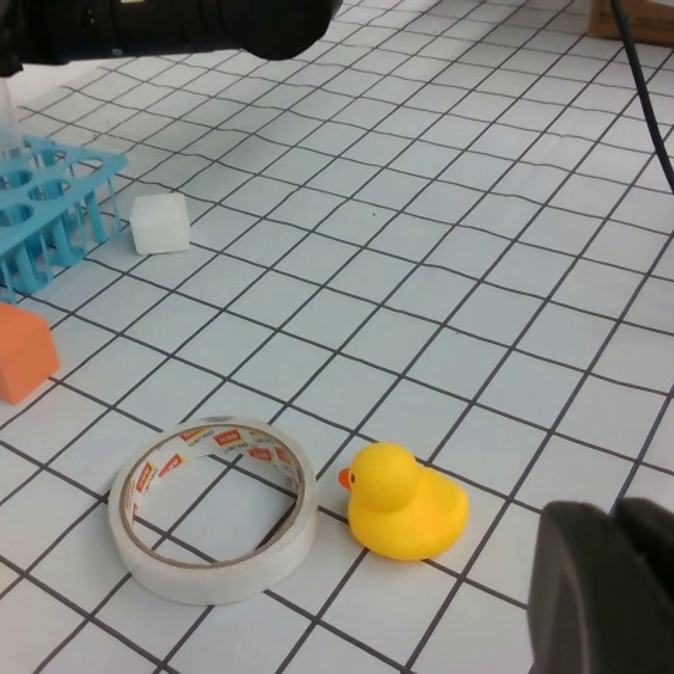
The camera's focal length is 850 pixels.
(1) To keep a napkin apart from the tape roll at pixel 226,582, which side of the photo, right or left, should it be placed on?
Solution: right
(2) Cutting the print down the middle and keeping only the right piece, would you still have most of the tape roll at pixel 226,582?
Solution: no
